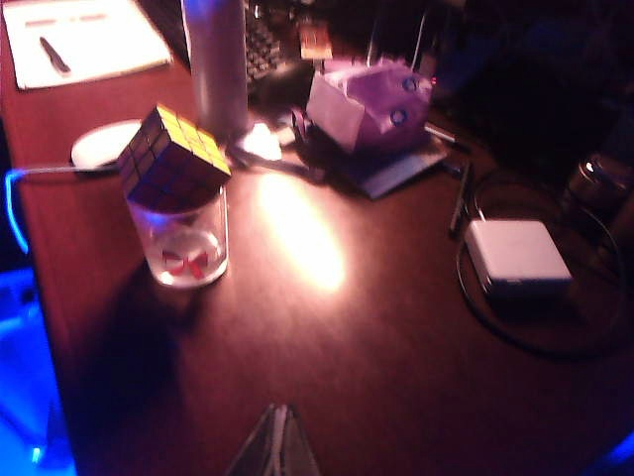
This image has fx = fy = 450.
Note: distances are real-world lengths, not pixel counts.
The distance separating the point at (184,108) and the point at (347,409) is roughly 0.473 m.
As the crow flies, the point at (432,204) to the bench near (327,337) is 0.224 m.
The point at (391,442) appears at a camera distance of 0.331 m.
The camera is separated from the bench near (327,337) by 0.388 m.
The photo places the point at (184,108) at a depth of 0.632 m.
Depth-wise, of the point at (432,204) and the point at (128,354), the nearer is the point at (128,354).
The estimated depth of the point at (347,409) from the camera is 0.346 m.
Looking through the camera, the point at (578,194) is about 0.505 m away.
